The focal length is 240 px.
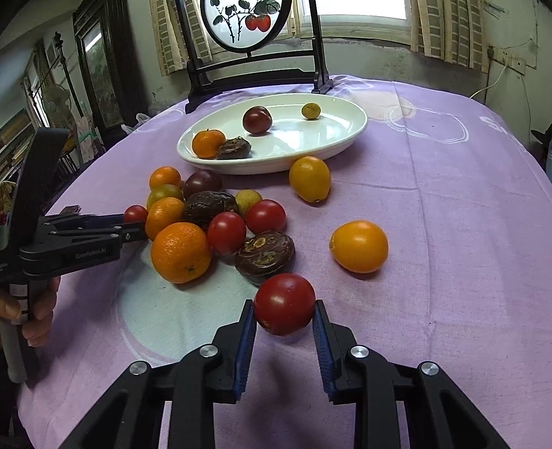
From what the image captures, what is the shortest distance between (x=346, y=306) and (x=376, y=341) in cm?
3.0

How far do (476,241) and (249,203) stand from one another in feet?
0.651

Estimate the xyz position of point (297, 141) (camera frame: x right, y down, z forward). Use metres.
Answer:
(0.027, -0.109, 0.295)

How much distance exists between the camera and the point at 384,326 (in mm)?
122

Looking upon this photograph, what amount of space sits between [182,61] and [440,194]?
1284 millimetres

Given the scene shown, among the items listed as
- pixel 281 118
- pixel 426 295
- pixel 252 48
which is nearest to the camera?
pixel 426 295

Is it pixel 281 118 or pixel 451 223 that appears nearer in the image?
pixel 451 223

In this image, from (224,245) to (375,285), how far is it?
10.6cm

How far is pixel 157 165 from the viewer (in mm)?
336

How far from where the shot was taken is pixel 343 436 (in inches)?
3.16

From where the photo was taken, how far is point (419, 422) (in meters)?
0.040

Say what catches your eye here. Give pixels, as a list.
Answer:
- white oval plate [322, 138]
- round painted screen [244, 13]

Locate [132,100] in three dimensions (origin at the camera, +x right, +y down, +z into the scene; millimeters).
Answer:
(-990, -880, 1253)

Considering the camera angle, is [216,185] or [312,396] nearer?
[312,396]

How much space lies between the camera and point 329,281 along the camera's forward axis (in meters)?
0.153

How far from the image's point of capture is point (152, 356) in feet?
0.419

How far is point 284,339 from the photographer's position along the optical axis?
129 mm

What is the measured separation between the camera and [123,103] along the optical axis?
47.27 inches
